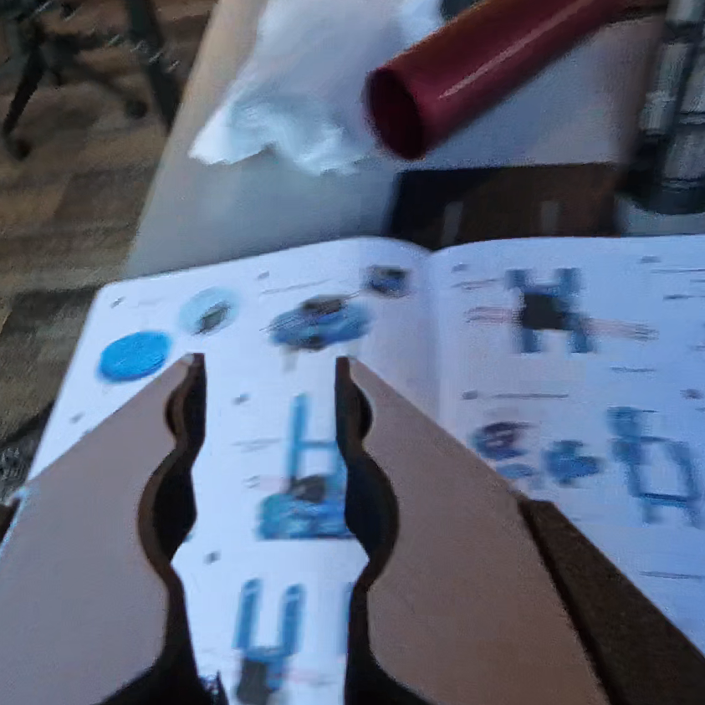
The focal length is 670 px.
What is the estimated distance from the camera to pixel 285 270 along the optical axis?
1.276 feet

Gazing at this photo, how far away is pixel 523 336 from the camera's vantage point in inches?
13.54

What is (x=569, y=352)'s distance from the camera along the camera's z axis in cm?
33.6

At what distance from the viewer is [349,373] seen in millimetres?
129

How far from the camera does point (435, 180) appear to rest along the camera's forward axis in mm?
451
